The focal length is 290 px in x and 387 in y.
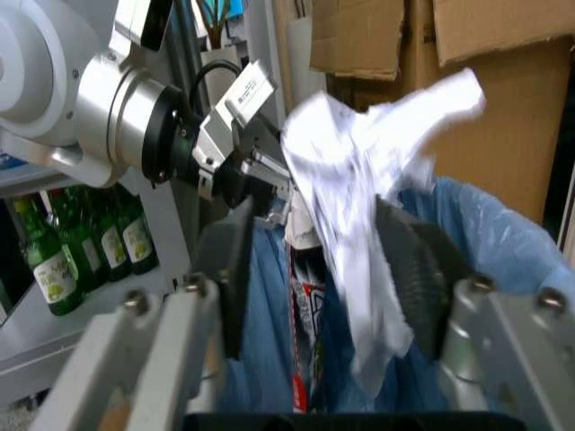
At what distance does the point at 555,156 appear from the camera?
2.218 ft

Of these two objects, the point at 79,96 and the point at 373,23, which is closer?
the point at 79,96

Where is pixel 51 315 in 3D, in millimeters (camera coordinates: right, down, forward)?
(-544, 170, 675)

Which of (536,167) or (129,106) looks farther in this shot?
(536,167)

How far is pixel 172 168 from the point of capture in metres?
0.266

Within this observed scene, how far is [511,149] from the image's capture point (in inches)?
24.60

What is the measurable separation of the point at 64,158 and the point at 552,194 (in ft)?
3.214

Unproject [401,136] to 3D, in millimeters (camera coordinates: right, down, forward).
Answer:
(71, -37, 174)

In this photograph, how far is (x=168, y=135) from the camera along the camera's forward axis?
0.253 metres

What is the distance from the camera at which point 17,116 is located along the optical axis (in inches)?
9.29

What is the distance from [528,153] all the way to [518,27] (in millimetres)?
248

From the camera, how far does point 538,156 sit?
64.4cm

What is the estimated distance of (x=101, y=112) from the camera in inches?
9.53

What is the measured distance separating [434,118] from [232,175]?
159mm

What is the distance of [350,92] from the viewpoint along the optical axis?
0.806 m

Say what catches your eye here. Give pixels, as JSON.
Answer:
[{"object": "paper wad", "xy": [359, 206]}]

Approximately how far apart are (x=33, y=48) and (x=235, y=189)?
0.577ft
